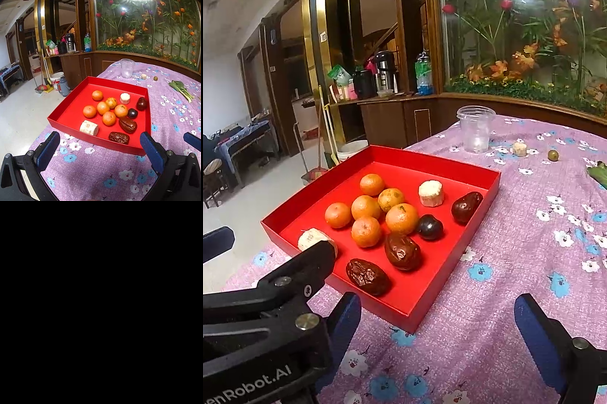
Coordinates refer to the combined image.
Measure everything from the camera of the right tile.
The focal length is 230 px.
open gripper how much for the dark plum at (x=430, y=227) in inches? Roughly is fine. 1 in.
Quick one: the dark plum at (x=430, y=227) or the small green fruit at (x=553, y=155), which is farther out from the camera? The small green fruit.
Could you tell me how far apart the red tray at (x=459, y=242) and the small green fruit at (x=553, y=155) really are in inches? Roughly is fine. 13 in.
